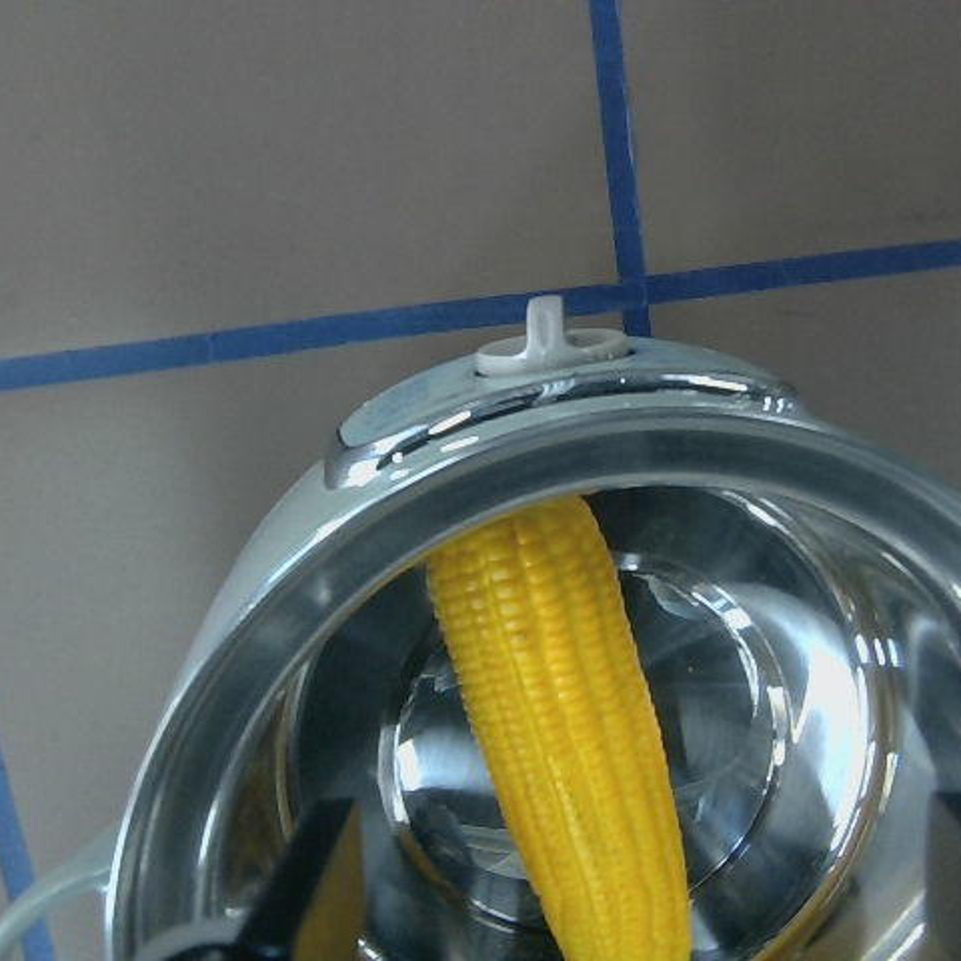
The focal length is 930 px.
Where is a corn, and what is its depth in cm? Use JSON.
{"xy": [525, 589], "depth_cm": 23.4}
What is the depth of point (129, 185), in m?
0.291
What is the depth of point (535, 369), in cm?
21.8
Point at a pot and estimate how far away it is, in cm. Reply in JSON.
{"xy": [853, 649], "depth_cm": 28.4}
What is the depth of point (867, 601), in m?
0.269
